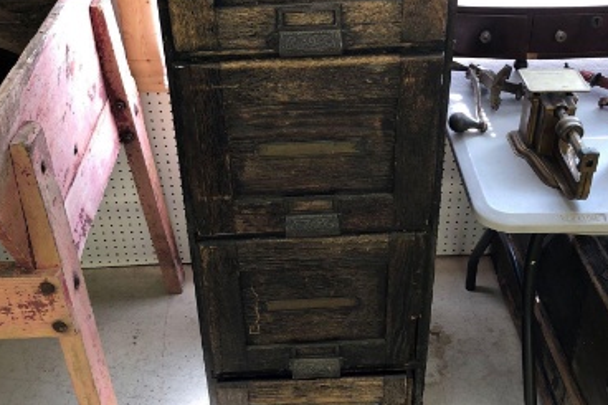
**Which of these two is further from the camera: pixel x=412, y=15, the wooden plank at x=80, y=314?**
the wooden plank at x=80, y=314

**Need depth of the rusty metal object at x=555, y=134 from the camera.**
1.68 metres

**What is the depth value of the antique oak file cabinet?**
1.48 metres

**Could you estimate how far pixel x=256, y=45 is from the camera?**
1.43 metres

